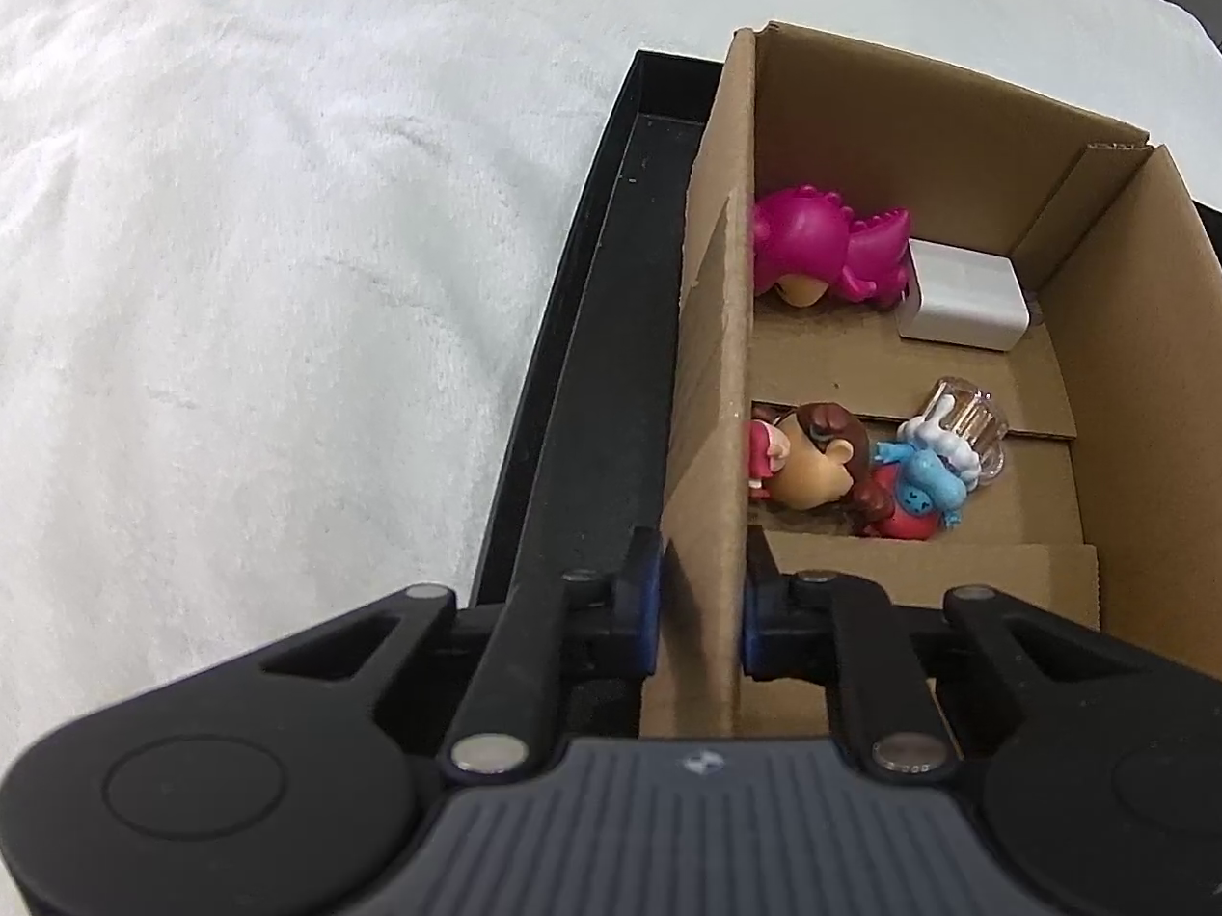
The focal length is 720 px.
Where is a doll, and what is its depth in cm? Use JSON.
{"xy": [812, 248], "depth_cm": 21.7}
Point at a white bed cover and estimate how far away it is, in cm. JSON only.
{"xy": [265, 144], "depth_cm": 27.1}
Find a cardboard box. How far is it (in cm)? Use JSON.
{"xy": [1139, 509], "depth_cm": 19.0}
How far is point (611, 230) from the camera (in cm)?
26.6
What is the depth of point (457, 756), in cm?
5.7
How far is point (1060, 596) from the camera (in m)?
0.195
